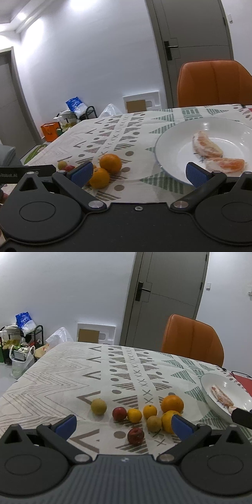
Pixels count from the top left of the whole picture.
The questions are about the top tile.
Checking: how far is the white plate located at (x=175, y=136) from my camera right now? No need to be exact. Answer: 29 centimeters.
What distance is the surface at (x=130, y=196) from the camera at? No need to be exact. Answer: 21 centimeters.
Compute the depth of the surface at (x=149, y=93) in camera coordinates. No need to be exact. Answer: 166 centimeters.
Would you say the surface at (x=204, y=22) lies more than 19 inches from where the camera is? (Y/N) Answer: Y.
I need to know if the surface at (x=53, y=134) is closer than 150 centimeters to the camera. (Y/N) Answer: N.
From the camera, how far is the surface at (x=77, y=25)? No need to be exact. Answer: 154 centimeters.
